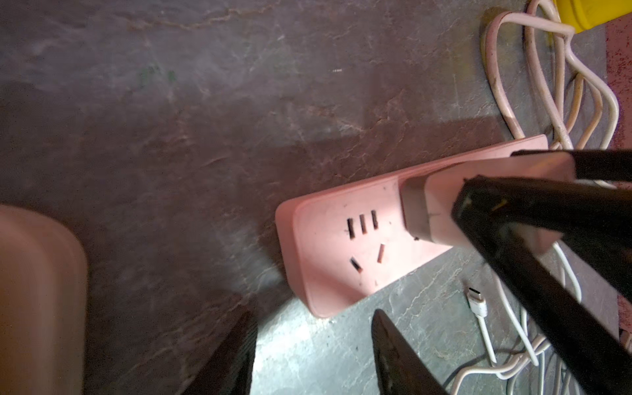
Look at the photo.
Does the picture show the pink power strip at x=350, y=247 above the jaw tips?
Yes

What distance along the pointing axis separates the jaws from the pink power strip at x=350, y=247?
Around 8 millimetres

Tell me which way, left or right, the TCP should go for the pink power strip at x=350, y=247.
Right

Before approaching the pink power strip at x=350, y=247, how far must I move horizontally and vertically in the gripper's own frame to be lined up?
14 millimetres right, 31 millimetres up

